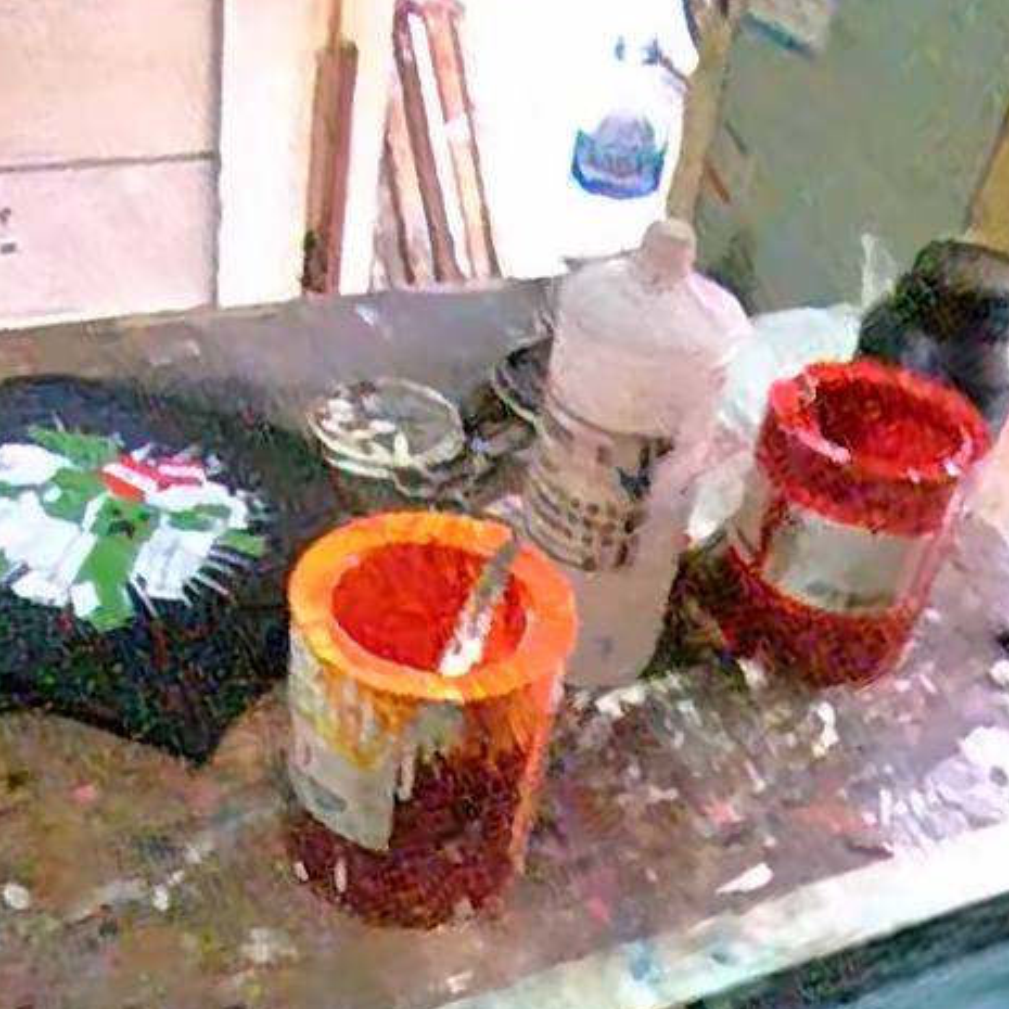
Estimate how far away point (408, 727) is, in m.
0.521
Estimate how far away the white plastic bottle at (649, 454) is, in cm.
65.4
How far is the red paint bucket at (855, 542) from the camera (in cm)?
71.6
